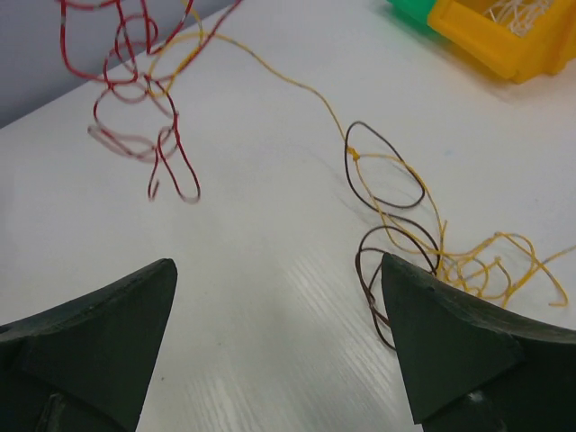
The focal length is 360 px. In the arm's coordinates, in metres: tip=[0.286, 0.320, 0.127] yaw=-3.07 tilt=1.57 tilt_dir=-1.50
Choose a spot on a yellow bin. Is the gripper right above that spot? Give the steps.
Yellow bin: pixel (517, 58)
Where the gripper would land: (319, 351)
Error right in the image ≈ 0.186 m
Error up in the image ≈ 0.207 m
Image right, in the arm's axes = (cos(yaw), sin(yaw)) = (cos(-3.07), sin(-3.07)) = (-0.997, -0.072)
Image up, in the arm's axes = (-sin(yaw), cos(yaw)) = (0.072, -0.997)
Move = error right × image right + error up × image up = 0.186 × (-0.997, -0.072) + 0.207 × (0.072, -0.997) = (-0.171, -0.220) m
New position = tip + move = (0.286, 0.320) + (-0.171, -0.220) = (0.115, 0.100) m
Distance to move = √((-0.171)² + (-0.220)²) = 0.279 m
Lined up (within 0.02 m)? 0.279 ≥ 0.02, so no
